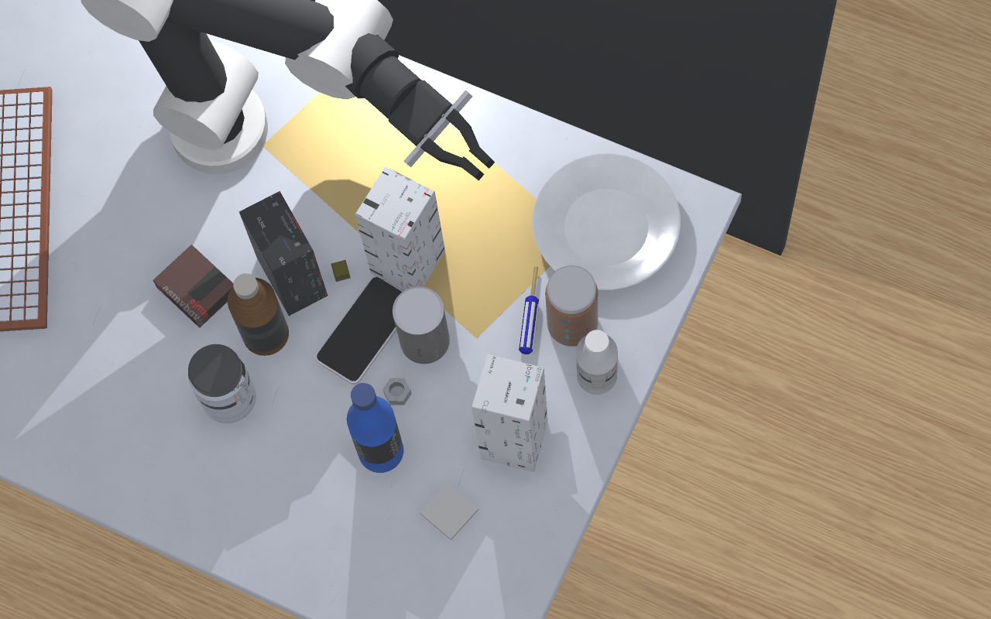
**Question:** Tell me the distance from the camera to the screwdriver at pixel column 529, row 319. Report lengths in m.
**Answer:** Roughly 2.86 m.

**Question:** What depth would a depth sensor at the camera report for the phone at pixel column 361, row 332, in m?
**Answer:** Roughly 2.88 m.

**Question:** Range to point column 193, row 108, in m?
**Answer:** Roughly 2.84 m.

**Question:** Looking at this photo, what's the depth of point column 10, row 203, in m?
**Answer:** Roughly 2.96 m.

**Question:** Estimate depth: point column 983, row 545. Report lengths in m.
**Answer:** Roughly 3.61 m.

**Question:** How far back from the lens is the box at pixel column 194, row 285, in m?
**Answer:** Roughly 2.89 m.

